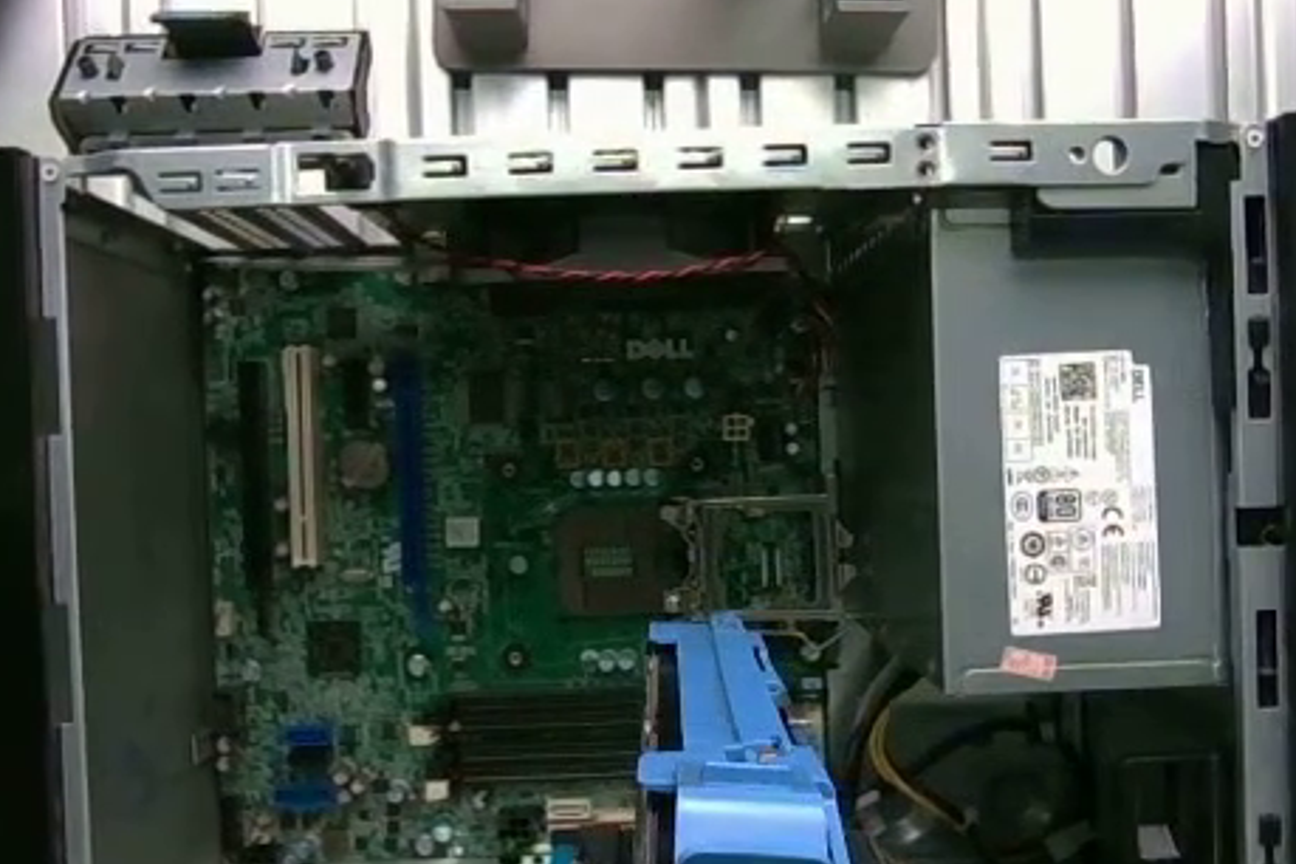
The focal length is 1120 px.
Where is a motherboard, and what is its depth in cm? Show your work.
Position in the image: (478, 478)
Opposite edges: (216, 566), (840, 566)
Size in the image = 840 - 216 = 624 px
Physical size ≈ 24.6 cm
Distance from the camera = focal length * physical size / size in the image = 1120 * 24.6 / 624 = 44.2 cm
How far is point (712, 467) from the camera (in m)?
0.45
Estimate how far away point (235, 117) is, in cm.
33.1
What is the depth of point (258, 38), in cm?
33.6
